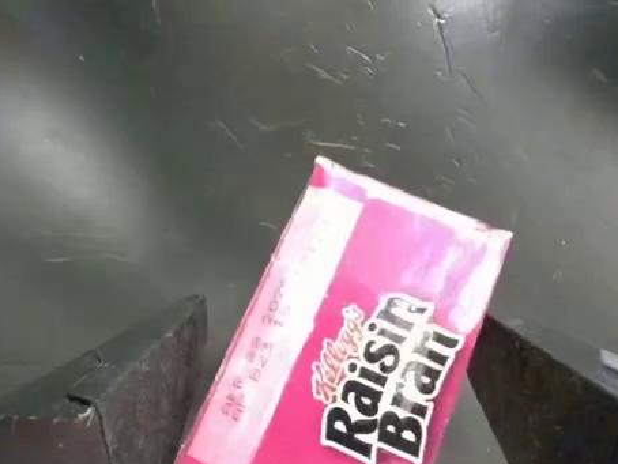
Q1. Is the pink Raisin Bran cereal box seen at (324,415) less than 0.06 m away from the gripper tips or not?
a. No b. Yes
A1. b

